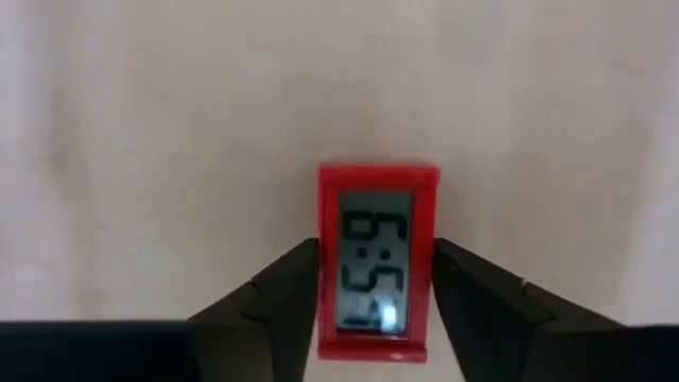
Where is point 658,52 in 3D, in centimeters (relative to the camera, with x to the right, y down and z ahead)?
(8.8, -3.9, 9.4)

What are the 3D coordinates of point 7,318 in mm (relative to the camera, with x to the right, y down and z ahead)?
(-111, 42, 114)

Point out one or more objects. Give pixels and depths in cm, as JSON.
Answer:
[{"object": "small red clock", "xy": [378, 257], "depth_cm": 10.1}]

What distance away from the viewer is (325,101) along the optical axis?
0.320ft

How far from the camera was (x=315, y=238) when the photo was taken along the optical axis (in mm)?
106

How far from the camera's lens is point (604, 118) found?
0.098 metres

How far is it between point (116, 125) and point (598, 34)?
0.455 ft

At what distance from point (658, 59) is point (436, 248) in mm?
81

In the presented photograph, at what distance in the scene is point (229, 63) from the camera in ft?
0.312

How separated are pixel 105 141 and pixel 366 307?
9.2 centimetres

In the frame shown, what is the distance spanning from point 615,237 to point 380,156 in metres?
0.079

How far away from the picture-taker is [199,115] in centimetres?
9.9

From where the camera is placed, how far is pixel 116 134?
0.328 ft

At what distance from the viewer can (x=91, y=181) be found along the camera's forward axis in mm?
103

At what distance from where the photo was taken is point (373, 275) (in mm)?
102
